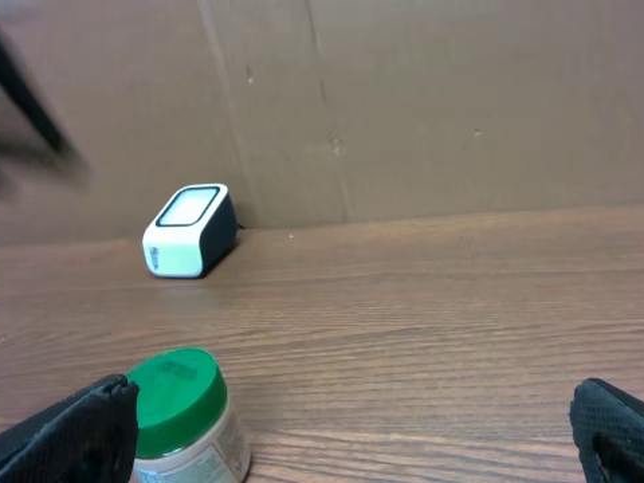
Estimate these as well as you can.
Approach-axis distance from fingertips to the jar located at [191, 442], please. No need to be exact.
0.10 m

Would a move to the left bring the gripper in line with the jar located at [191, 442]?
yes

